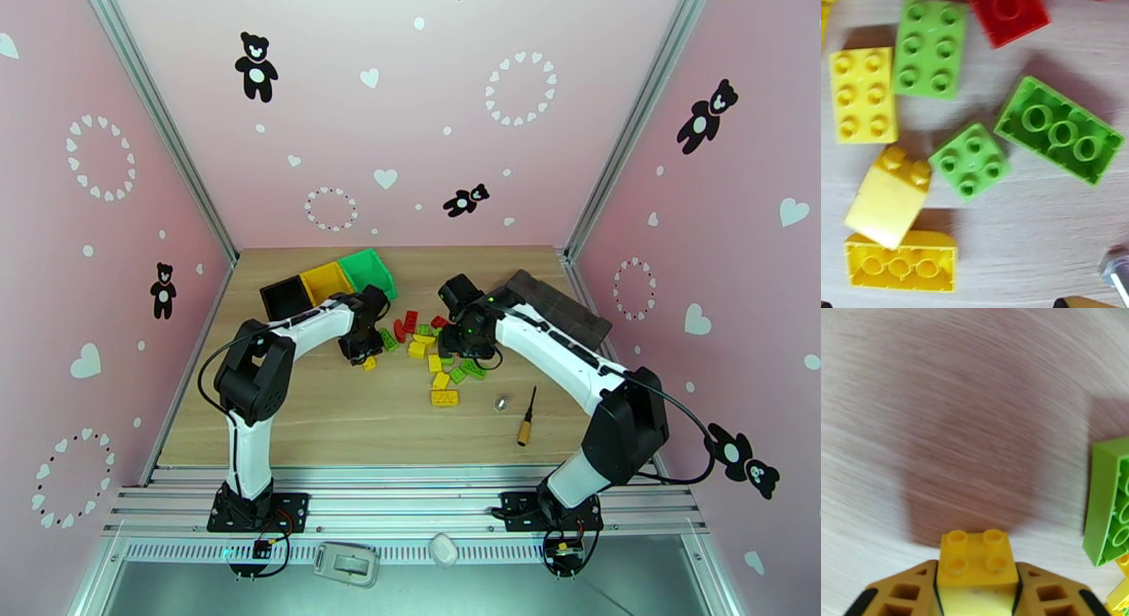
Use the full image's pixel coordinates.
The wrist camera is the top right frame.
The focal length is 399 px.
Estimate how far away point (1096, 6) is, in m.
0.20
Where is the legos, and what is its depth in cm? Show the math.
Pixel: (930, 51)
Edge pixels: (924, 96), (935, 0)
Size in the image = sqrt((935 - 924)^2 + (96 - 0)^2) = 97 px
Actual size: about 4.7 cm
Depth = focal length * actual size / size in the image = 399 * 4.7 / 97 = 19.3 cm
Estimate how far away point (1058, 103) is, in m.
0.19
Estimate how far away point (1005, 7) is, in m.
0.18
